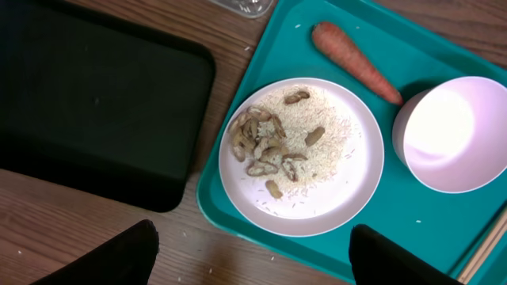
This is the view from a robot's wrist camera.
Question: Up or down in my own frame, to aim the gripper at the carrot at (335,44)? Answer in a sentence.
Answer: In gripper coordinates, pointing straight at the carrot at (335,44) requires the gripper to move up.

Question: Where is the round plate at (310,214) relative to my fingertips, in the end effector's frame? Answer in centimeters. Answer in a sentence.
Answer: In the gripper's frame, the offset from the fingertips to the round plate at (310,214) is 7.1 cm to the right, 14.9 cm down and 17.9 cm forward.

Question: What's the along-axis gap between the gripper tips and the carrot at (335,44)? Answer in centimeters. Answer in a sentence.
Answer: Along where the gripper points, the separation between its tips and the carrot at (335,44) is 20.7 cm.

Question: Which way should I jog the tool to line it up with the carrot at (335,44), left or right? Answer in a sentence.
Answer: With the gripper as reference, the carrot at (335,44) sits to the right.

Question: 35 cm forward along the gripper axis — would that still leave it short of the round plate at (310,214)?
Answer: No

